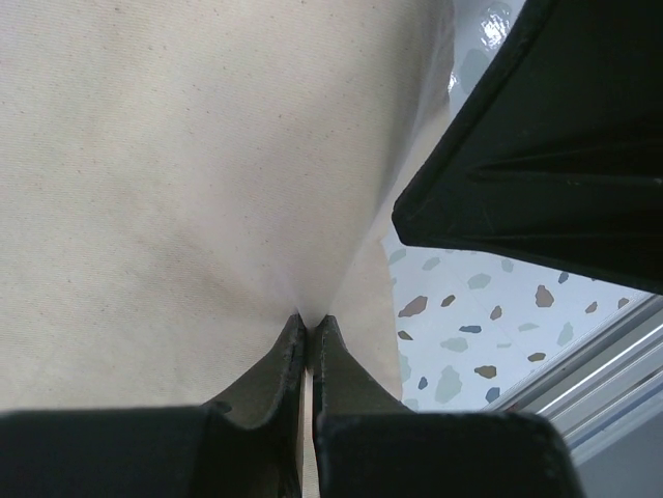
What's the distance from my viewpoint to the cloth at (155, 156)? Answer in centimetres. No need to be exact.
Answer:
approx. 13 centimetres
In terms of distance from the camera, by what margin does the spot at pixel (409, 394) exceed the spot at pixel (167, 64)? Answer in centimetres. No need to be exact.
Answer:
approx. 16 centimetres
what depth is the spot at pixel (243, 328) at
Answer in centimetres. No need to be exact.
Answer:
approx. 17 centimetres
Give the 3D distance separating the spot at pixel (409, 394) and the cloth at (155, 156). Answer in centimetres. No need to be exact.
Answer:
approx. 23 centimetres
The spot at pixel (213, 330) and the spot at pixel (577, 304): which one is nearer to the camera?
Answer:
the spot at pixel (213, 330)
